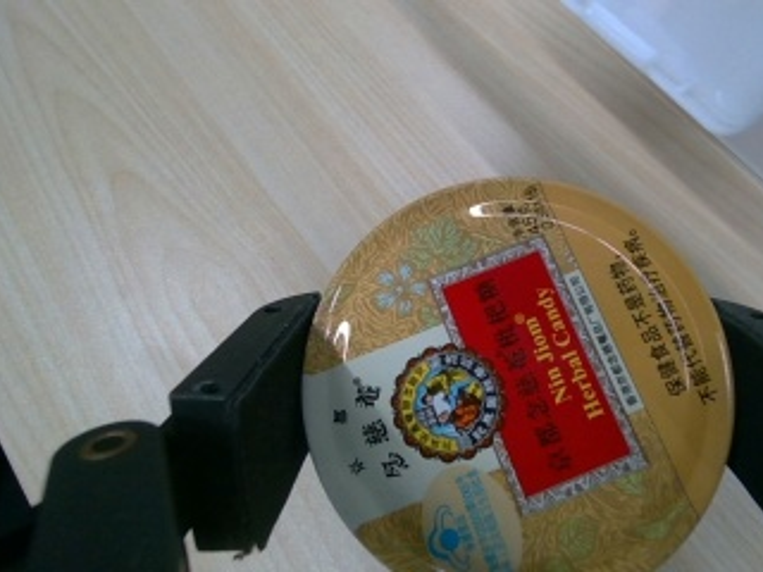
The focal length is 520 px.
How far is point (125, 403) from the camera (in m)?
0.15
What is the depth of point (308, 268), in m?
0.16
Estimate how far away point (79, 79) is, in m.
0.19
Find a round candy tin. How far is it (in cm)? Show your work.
Pixel: (520, 396)
Edges: (306, 374), (726, 374)
Apparent size = 726 − 306 = 420 px
Real size ≈ 5.9 cm
Depth = focal length × real size / apparent size = 520 × 5.9 / 420 = 7.3 cm
